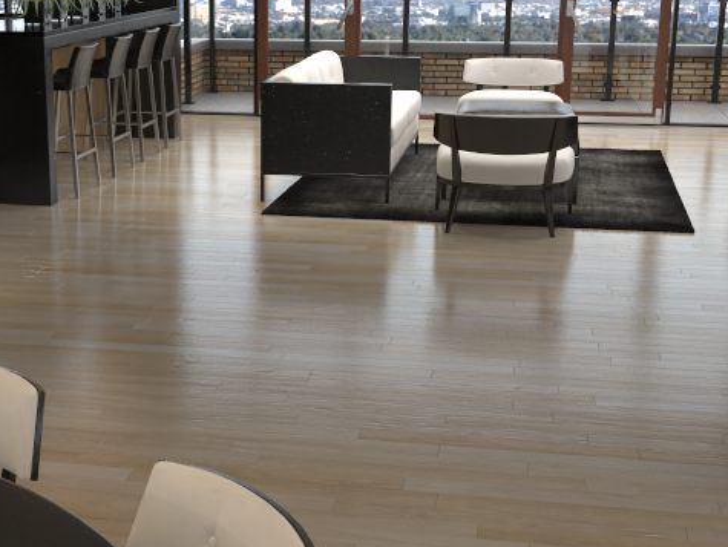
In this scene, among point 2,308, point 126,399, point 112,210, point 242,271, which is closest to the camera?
point 126,399

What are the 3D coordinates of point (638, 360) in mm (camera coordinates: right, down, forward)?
(1074, 346, 5439)

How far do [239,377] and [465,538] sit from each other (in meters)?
1.56

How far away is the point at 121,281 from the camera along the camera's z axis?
256 inches

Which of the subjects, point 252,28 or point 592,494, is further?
point 252,28

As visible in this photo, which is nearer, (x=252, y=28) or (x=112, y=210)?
(x=112, y=210)

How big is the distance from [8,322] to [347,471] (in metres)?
2.18

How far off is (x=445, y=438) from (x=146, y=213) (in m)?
4.03

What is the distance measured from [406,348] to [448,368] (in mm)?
292

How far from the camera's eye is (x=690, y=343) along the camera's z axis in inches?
224

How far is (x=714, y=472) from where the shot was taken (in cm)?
431

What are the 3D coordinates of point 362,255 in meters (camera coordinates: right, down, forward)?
(-0.01, -0.10, 7.14)

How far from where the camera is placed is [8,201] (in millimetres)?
8337

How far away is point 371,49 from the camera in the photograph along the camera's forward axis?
14.3 metres

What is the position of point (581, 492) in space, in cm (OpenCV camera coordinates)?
(65, 66, 412)

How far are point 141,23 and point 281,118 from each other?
223 centimetres

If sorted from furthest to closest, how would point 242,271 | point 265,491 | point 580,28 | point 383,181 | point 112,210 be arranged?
point 580,28, point 383,181, point 112,210, point 242,271, point 265,491

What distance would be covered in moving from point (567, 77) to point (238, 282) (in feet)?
21.0

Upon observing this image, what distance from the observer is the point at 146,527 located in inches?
83.8

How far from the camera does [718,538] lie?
3.84 metres

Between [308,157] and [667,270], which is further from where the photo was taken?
[308,157]

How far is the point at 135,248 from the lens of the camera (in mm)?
7192

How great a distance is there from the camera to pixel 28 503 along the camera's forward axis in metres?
2.04
